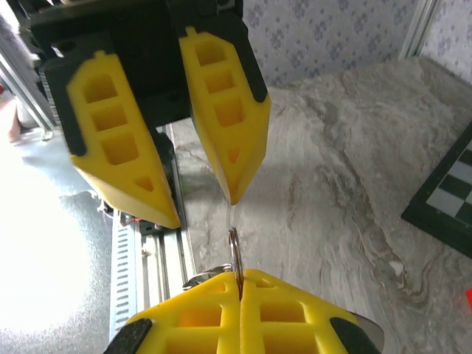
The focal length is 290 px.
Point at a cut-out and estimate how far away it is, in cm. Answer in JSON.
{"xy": [110, 117], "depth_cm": 10.1}
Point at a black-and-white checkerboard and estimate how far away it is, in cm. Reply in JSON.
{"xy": [439, 209], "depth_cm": 43.0}
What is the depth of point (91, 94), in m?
0.102
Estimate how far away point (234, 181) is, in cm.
9.9
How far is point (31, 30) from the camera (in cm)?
10.4
